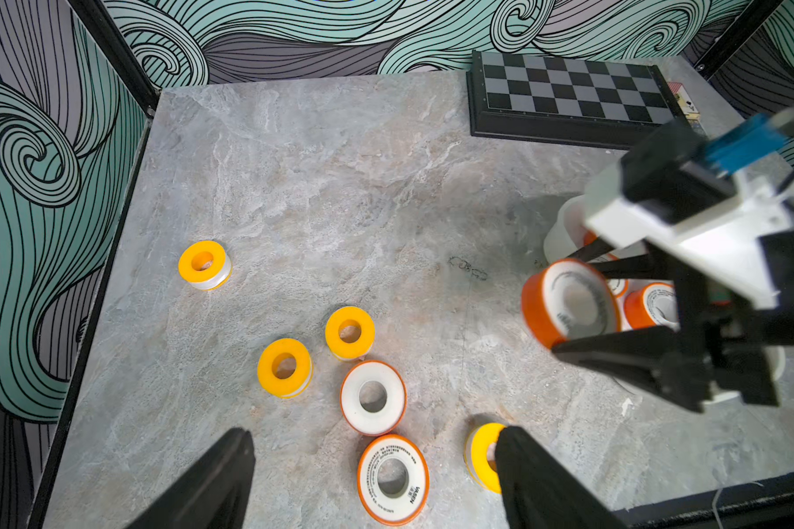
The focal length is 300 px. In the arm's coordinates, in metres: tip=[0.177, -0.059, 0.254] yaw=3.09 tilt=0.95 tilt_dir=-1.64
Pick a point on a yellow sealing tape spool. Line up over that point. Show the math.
Yellow sealing tape spool: at (284, 349)
Going straight down, the gripper lands at: (369, 434)
Offset right in the image: about -0.098 m
Offset up in the image: about 0.082 m
Image right, in the arm's axes = (cos(yaw), sin(yaw)) = (cos(3.09), sin(3.09)) = (-0.999, 0.052)
Image up, in the arm's axes = (-sin(yaw), cos(yaw)) = (-0.052, -0.999)
Move = offset right * image right + offset up * image up = -0.098 * (-0.999, 0.052) + 0.082 * (-0.052, -0.999) = (0.094, -0.087) m
New position = tip + move = (0.177, -0.059) + (0.094, -0.087) = (0.271, -0.146) m
Length of the move = sqrt(0.094^2 + (-0.087)^2) = 0.128 m
Already lined up (within 0.02 m)? 0.128 >= 0.02, so no
